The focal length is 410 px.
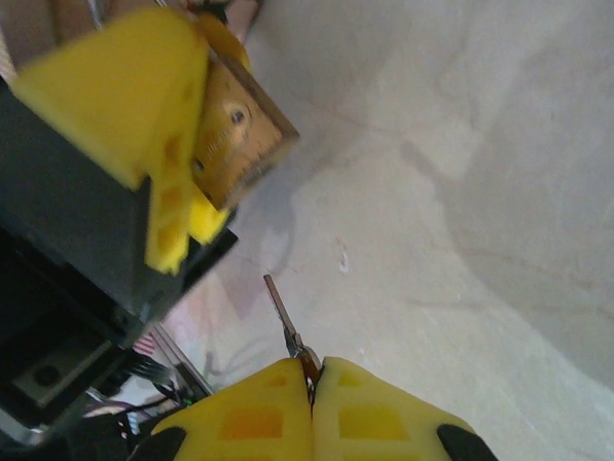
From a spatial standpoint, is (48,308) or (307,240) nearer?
(48,308)

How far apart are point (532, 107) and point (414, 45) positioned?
35 millimetres

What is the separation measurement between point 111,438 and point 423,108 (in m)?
0.389

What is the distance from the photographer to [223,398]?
2.85 inches

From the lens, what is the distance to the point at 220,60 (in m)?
0.094

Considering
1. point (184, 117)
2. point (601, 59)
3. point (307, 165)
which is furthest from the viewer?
point (307, 165)

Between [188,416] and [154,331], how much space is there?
0.628 m

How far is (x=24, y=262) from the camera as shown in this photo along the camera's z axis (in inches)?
4.46

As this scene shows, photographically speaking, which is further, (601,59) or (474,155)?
(474,155)

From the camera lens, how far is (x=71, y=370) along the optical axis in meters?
0.109

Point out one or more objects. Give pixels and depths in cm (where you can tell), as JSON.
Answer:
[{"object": "padlock", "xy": [237, 136], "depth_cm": 9.7}, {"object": "key", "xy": [285, 316]}]

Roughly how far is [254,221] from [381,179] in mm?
100

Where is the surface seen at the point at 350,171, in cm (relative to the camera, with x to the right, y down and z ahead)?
(1.4, -2.0, 13.5)

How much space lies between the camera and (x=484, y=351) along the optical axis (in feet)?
0.345

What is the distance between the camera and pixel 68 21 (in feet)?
0.382

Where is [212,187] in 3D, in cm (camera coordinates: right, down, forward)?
(-2.4, -1.1, 10.4)

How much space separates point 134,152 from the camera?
8.2 centimetres

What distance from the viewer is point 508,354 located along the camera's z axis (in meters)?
0.099
